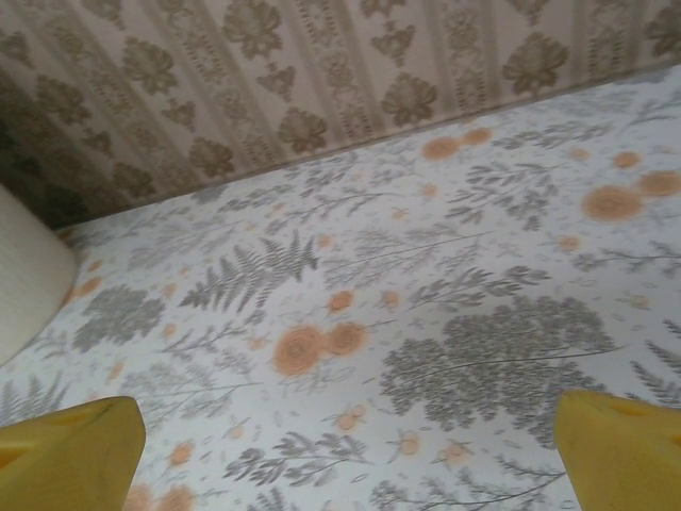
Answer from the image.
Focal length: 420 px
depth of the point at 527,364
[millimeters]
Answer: 276 millimeters
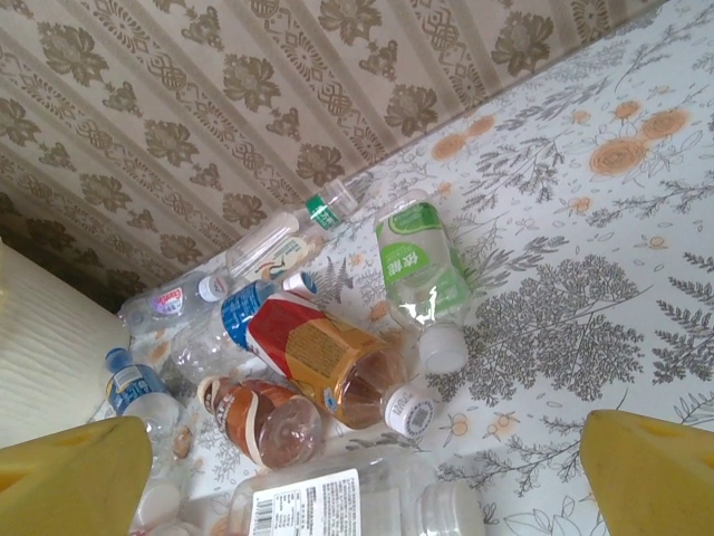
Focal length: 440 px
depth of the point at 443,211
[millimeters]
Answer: 429 millimeters
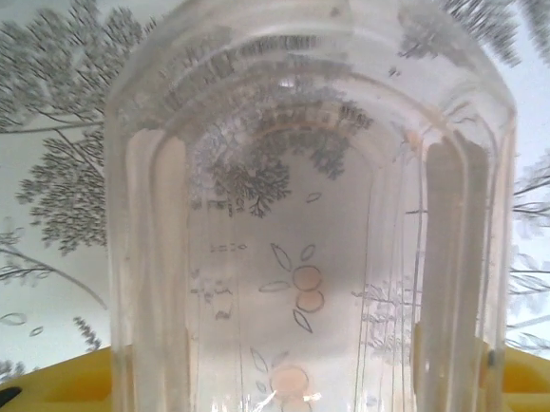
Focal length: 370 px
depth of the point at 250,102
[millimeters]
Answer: 127 millimeters
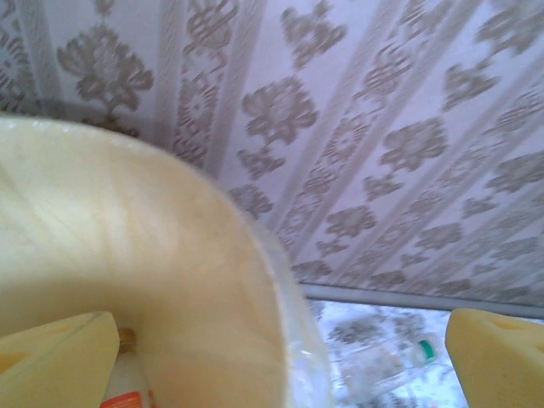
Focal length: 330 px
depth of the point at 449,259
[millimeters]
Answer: 516 millimeters
